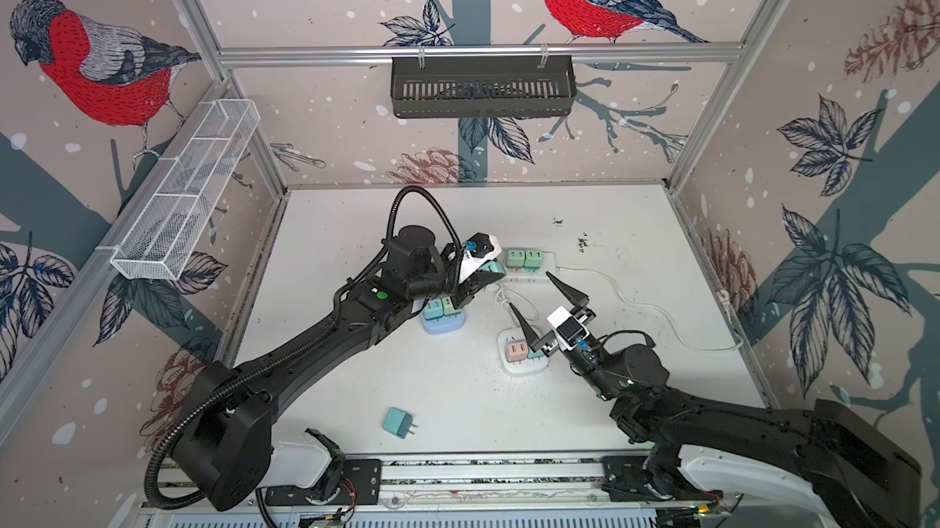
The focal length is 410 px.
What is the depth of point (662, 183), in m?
1.26
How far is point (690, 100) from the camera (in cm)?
106.1
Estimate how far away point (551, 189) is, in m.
1.25
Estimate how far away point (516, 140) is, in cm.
117.4
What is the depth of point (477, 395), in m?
0.86
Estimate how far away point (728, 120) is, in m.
1.03
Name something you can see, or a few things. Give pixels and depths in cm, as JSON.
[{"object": "teal charger front lowest", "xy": [400, 423], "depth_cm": 79.4}, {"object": "black hanging basket", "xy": [459, 86], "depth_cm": 107.1}]
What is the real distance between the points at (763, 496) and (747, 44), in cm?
87.5
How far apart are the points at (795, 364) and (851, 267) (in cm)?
25.0
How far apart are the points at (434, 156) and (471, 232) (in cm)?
60.9
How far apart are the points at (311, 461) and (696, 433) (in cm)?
54.0
